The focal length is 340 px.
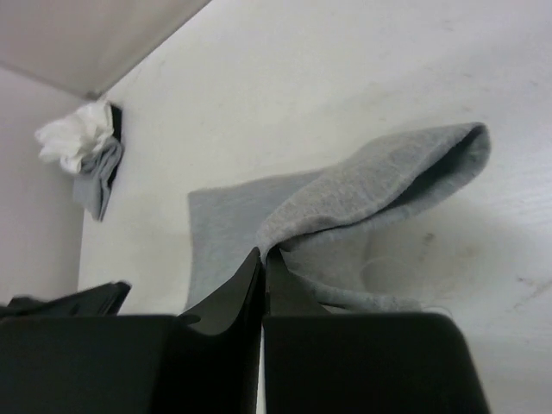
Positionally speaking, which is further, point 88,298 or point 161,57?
point 161,57

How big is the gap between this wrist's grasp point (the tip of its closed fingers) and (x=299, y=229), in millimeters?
18

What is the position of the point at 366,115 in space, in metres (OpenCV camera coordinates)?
(0.088, -0.093, 0.332)

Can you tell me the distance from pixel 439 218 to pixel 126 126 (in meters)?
0.61

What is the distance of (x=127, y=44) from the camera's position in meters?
0.66

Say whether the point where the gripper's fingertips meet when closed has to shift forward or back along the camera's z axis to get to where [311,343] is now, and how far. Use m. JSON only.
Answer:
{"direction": "back", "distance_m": 0.117}

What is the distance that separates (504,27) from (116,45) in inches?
26.10

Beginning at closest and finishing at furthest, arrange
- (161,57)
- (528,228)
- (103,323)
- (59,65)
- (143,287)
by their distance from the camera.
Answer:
(103,323)
(528,228)
(143,287)
(161,57)
(59,65)

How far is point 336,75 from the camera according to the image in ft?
1.19

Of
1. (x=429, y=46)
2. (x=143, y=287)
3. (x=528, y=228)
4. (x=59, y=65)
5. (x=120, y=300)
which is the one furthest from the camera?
(x=59, y=65)

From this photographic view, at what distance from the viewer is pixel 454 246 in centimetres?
26.6

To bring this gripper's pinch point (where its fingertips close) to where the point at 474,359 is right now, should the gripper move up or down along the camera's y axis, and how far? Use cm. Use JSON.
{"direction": "down", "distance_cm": 9.0}

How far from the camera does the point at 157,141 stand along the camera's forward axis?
0.59 meters

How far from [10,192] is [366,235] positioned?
0.75 m

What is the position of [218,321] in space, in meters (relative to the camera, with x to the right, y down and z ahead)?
(-0.012, 0.024, 0.072)

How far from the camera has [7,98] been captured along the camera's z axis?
0.73 meters

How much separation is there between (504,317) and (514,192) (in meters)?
0.09

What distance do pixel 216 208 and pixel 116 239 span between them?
0.29 m

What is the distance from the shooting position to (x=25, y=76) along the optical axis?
2.438ft

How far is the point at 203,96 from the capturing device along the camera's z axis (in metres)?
0.52

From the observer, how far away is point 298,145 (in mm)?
382

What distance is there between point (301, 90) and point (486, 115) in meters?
0.20

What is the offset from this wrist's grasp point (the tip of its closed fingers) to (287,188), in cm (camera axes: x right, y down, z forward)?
(1.6, -4.3, 23.2)

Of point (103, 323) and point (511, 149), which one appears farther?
point (511, 149)

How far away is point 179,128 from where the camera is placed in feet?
1.79

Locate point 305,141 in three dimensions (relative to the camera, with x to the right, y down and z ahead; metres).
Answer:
(0.031, -0.075, 0.376)

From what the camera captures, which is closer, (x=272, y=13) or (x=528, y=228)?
(x=528, y=228)
